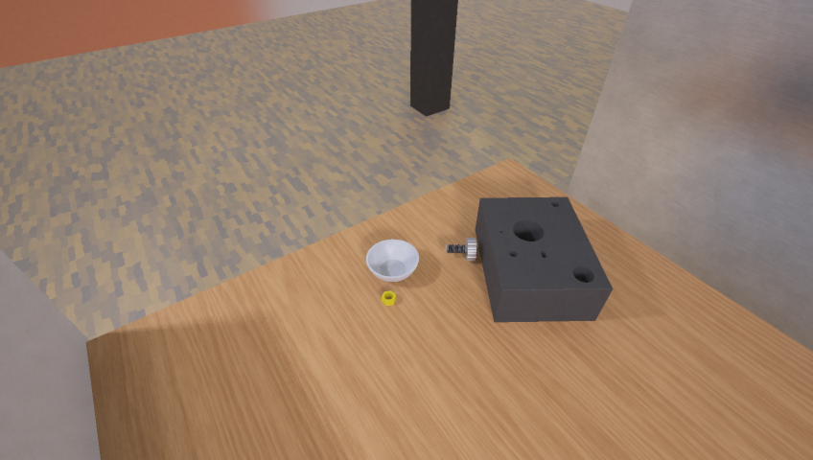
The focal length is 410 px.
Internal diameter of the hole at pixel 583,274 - 2.8 cm
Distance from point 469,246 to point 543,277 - 13.4 cm
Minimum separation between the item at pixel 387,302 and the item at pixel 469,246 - 11.4 cm
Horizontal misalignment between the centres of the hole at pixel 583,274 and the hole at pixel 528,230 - 10.4 cm
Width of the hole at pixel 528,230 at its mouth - 4.7 cm
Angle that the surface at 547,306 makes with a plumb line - 0 deg
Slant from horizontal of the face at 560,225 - 0 deg
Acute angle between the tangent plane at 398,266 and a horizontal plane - 1 deg
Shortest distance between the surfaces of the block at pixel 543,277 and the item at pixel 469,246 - 1.1 cm
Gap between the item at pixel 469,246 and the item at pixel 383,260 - 4.9 cm
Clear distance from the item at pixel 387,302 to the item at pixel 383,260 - 1.4 cm
